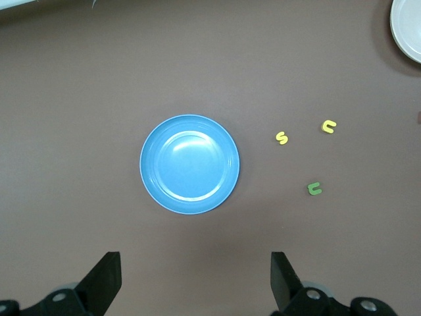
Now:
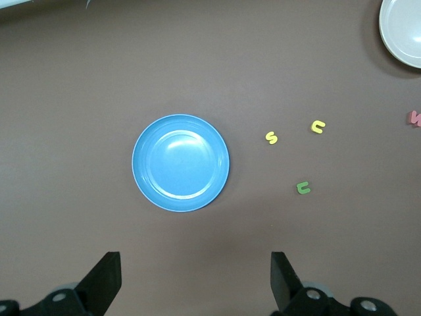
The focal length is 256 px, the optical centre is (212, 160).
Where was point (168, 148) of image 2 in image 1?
[177, 149]
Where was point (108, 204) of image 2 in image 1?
[115, 207]
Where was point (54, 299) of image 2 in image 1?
on the gripper
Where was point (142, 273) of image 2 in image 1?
[150, 277]
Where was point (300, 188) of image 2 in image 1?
[312, 189]
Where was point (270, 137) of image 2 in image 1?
[281, 137]
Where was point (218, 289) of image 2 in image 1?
[228, 293]
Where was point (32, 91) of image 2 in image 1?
[37, 92]
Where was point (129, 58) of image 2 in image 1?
[136, 58]
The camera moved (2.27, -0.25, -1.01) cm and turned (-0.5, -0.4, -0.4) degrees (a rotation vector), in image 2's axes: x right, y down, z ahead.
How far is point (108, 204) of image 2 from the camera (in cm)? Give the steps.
Match in image 1: (115, 207)
Lens distortion: small
With the camera's turn undone = (115, 207) rotated by (0.5, 0.4, 0.4) degrees = (117, 204)
Parallax in x = 117 - 108 = 9 px, too small to triangulate
Depth by eye ≈ 55.0 cm
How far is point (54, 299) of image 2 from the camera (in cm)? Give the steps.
Match in image 1: it moves with the camera, so can't triangulate
Depth by eye ≈ 10.1 cm
